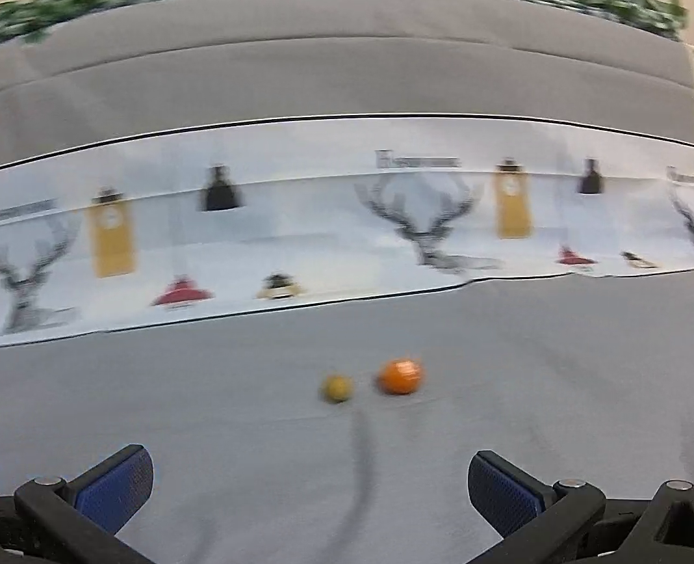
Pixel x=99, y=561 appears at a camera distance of 5.5 centimetres.
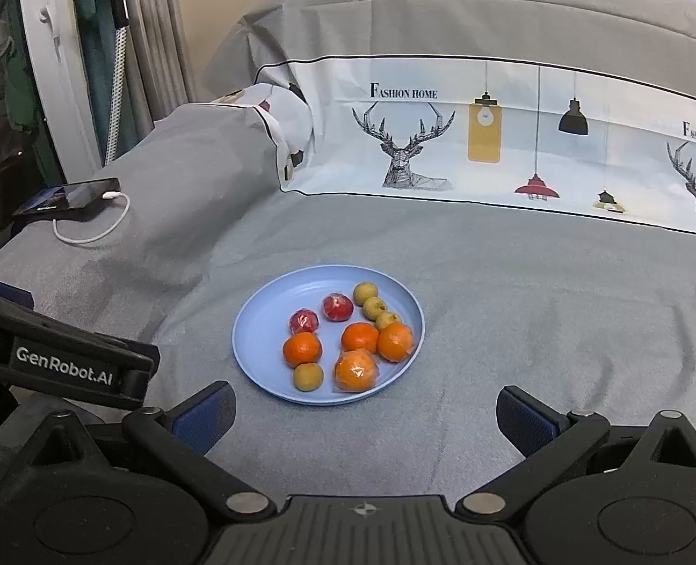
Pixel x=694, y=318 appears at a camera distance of 37.2 centimetres.
